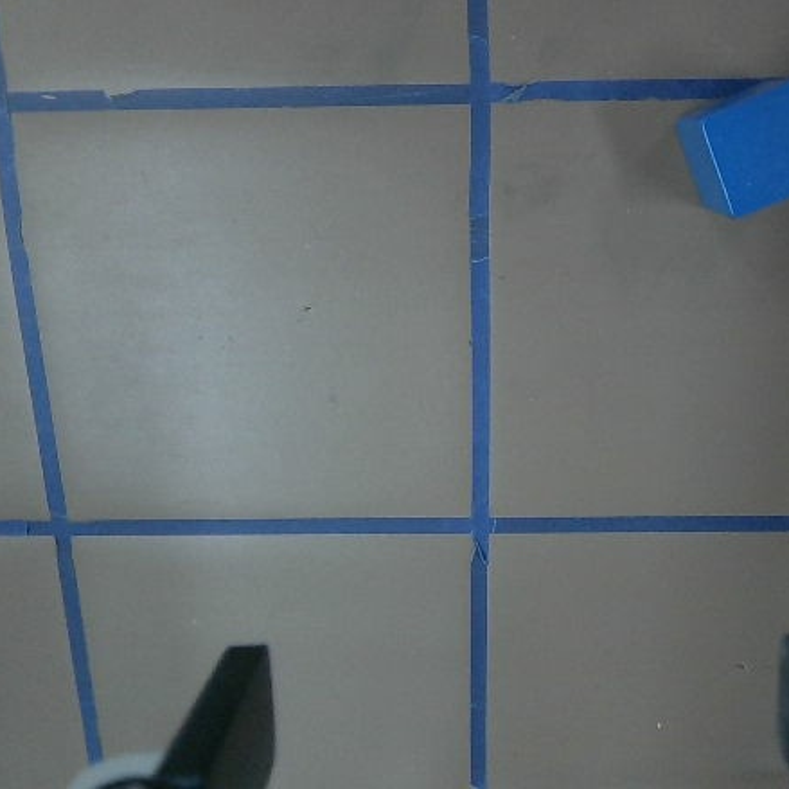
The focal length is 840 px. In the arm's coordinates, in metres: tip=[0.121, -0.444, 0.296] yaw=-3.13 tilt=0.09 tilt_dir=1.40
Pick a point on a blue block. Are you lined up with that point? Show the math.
Blue block: pixel (755, 150)
Where the gripper would land: (489, 351)
Offset right in the image ≈ 0.120 m
Offset up in the image ≈ 0.102 m
Image right, in the arm's axes = (cos(yaw), sin(yaw)) = (cos(-3.13), sin(-3.13)) = (-1.000, -0.012)
Image up, in the arm's axes = (-sin(yaw), cos(yaw)) = (0.012, -1.000)
Move = offset right × image right + offset up × image up = 0.120 × (-1.000, -0.012) + 0.102 × (0.012, -1.000) = (-0.119, -0.103) m
New position = tip + move = (0.121, -0.444) + (-0.119, -0.103) = (0.002, -0.547) m
Distance to move = √((-0.119)² + (-0.103)²) = 0.157 m
Lined up (within 0.02 m)? 0.157 ≥ 0.02, so no
